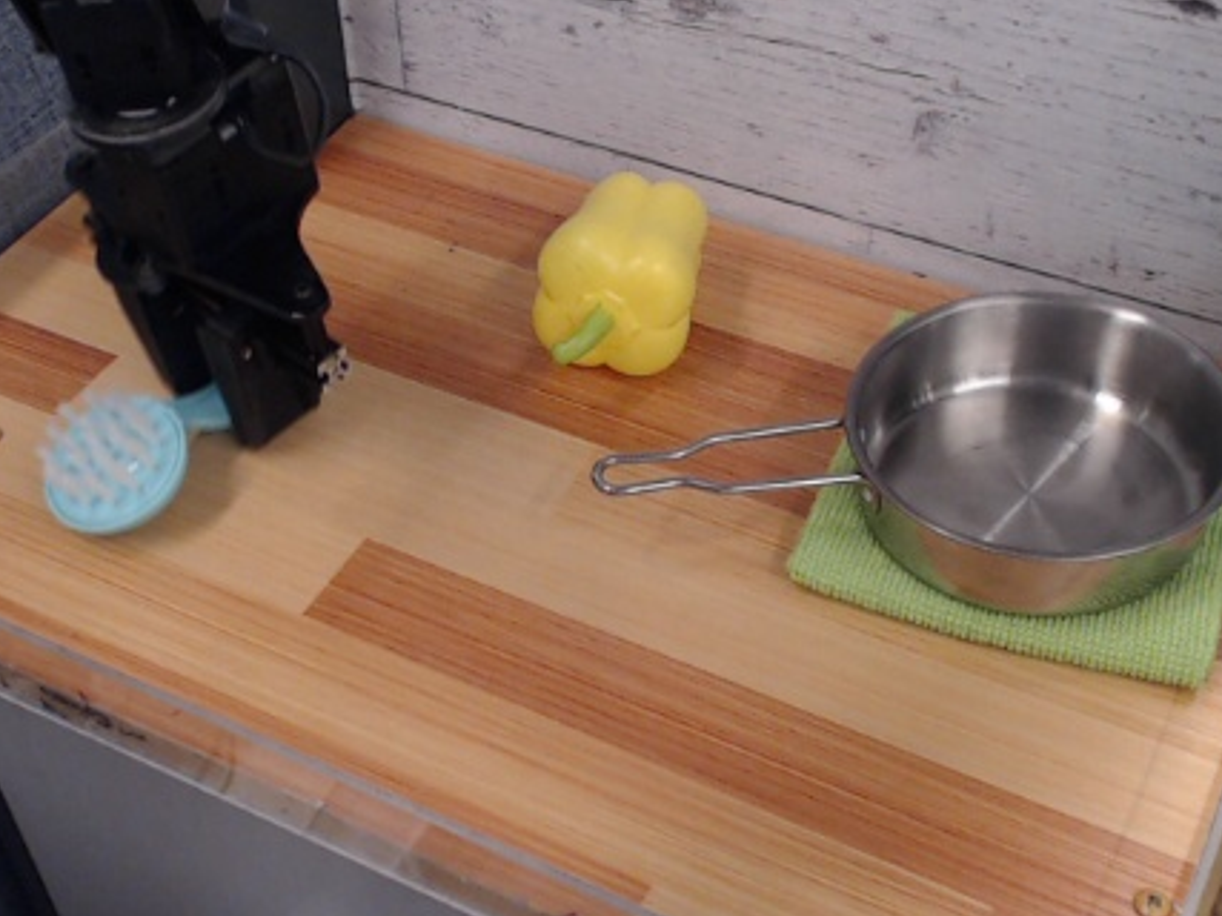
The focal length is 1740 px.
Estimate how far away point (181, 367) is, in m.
0.513
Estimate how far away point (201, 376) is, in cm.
52.1
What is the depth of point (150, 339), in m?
0.498
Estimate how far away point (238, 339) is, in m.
0.459
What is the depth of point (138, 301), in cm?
48.8
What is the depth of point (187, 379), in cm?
51.7
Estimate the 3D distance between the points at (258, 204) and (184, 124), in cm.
4.3
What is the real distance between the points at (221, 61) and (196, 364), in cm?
10.6
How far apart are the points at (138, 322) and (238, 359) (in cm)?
4.8
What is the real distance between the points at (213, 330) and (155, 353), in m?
0.047
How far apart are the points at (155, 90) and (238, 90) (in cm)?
2.5
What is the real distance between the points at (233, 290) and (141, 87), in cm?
5.7
